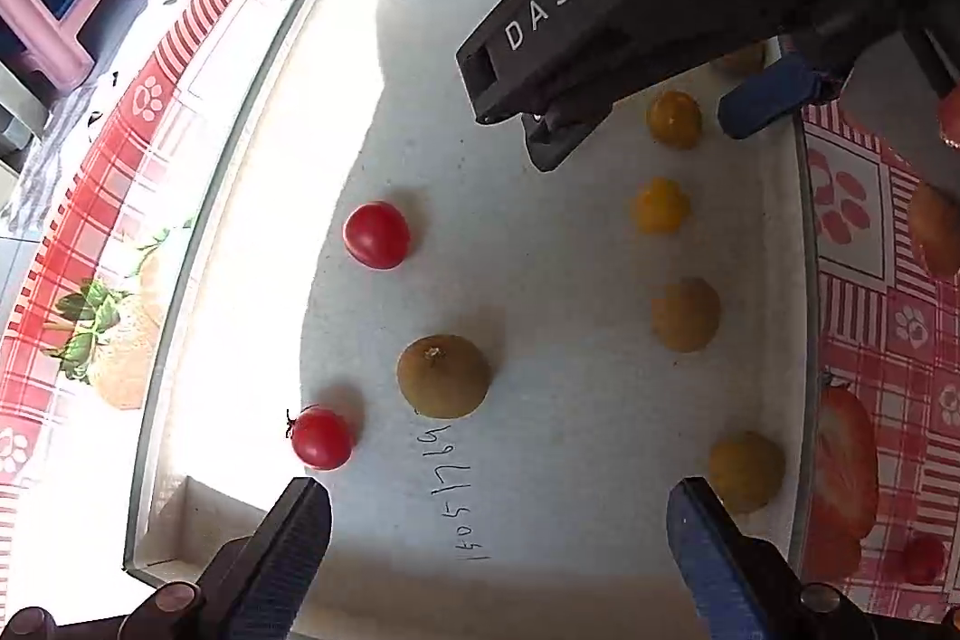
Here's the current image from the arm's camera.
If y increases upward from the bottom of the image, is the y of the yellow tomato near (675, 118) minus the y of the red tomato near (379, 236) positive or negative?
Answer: positive
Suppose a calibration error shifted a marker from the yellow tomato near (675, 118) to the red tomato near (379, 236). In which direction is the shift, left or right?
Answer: left
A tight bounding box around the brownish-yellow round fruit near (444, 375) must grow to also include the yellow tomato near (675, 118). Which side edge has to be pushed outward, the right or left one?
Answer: right
